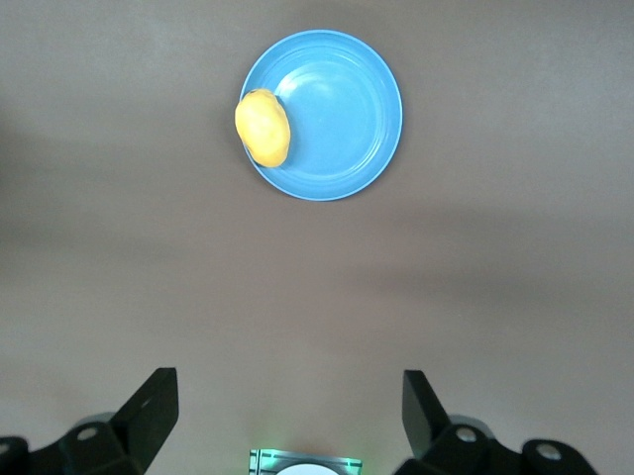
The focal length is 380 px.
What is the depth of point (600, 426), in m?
0.63
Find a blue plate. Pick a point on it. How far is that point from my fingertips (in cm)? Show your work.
Where the fingertips would meet: at (294, 378), depth ≈ 16.4 cm
Blue plate: at (335, 88), depth ≈ 47.3 cm
Ahead = object depth - fingertip depth = 47.3 - 16.4 = 30.9 cm
Right of the fingertips ≈ 3.0 cm
Down from the fingertips ≈ -24.6 cm
Straight-line distance = √(ahead² + right² + down²) = √(30.9² + 3.0² + (-24.6)²) = 39.6 cm
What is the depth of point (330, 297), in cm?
56.8
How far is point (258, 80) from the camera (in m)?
0.47
